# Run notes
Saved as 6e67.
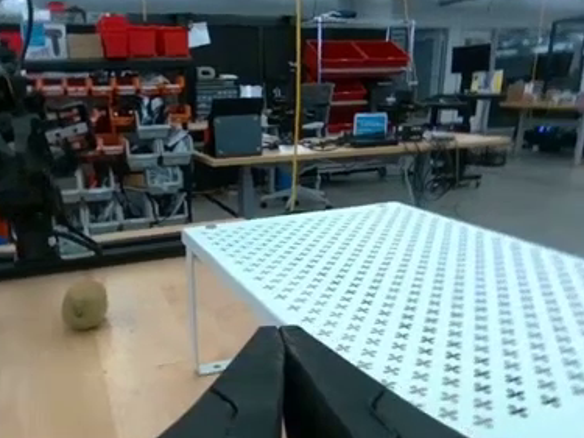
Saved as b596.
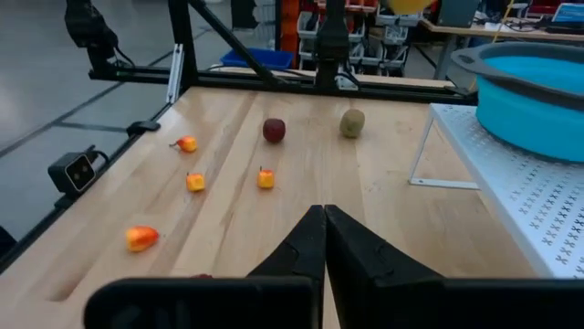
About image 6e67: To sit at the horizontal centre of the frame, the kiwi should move right.
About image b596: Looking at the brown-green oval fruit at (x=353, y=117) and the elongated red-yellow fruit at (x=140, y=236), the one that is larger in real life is the brown-green oval fruit.
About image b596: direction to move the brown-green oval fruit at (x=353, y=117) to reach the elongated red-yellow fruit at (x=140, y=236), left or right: left
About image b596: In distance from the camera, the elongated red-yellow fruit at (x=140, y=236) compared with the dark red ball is closer.
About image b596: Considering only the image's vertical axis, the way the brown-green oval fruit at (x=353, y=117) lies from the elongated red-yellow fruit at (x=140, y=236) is up.
